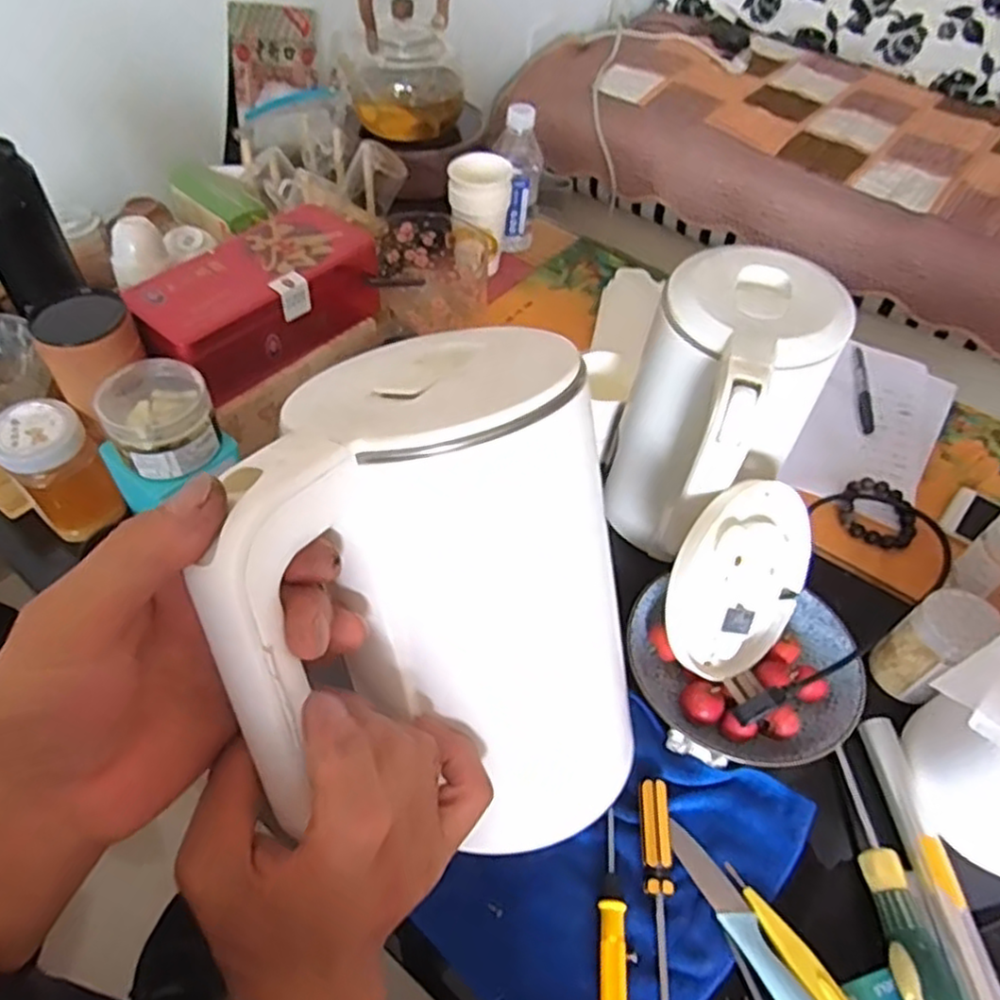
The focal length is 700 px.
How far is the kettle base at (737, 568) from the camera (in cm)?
52.2
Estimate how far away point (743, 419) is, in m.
0.501
